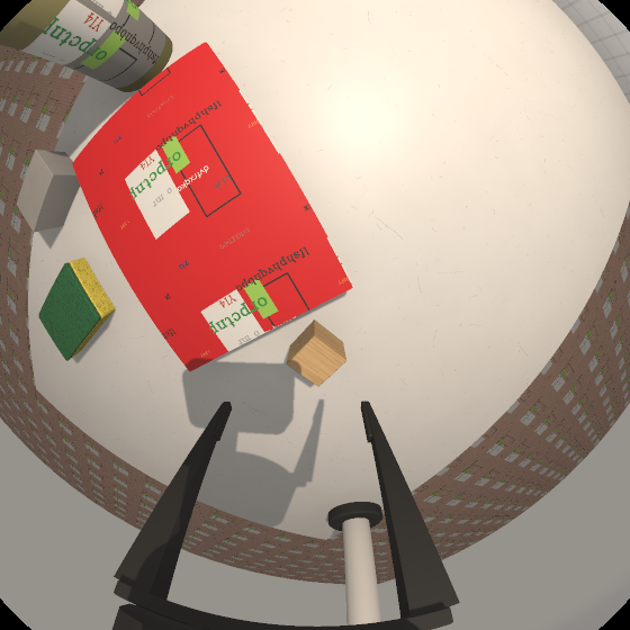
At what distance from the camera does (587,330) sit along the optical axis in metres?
1.088

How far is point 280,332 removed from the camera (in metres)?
0.225

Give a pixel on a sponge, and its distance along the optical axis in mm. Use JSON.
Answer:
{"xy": [74, 307], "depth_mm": 185}

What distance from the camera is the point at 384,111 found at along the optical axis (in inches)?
6.17

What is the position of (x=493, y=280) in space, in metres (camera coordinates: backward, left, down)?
(-0.206, -0.166, -0.032)

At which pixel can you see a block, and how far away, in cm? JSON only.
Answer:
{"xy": [316, 353], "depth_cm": 19.5}

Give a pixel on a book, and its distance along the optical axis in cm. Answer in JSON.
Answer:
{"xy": [205, 213], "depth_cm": 16.8}

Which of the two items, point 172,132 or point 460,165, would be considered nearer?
point 172,132

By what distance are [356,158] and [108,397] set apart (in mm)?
393

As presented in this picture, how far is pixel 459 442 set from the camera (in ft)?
0.938

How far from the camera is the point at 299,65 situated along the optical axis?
0.464 ft

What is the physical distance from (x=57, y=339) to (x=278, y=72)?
34.8cm

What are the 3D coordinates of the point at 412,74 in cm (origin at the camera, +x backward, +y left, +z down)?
(-14.1, -7.9, -19.6)

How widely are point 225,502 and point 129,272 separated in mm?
382

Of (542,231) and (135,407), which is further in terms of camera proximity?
(135,407)

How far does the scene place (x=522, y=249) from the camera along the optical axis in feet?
0.634

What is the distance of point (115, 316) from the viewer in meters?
0.221

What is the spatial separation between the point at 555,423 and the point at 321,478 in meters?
2.365

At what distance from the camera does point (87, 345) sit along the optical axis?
23.6 cm

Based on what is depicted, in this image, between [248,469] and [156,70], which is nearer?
[156,70]
